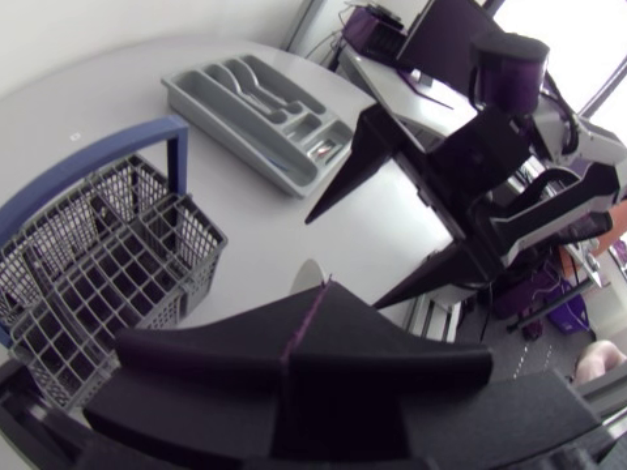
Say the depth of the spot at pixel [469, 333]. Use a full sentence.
The depth of the spot at pixel [469, 333] is 150.4cm.

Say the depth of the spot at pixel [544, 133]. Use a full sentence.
The depth of the spot at pixel [544, 133] is 18.5cm.

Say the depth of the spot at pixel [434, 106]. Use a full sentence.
The depth of the spot at pixel [434, 106] is 122.1cm.

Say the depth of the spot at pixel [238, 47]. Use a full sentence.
The depth of the spot at pixel [238, 47] is 75.4cm.

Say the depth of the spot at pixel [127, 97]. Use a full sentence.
The depth of the spot at pixel [127, 97] is 45.9cm.

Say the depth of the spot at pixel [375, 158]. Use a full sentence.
The depth of the spot at pixel [375, 158] is 19.9cm.

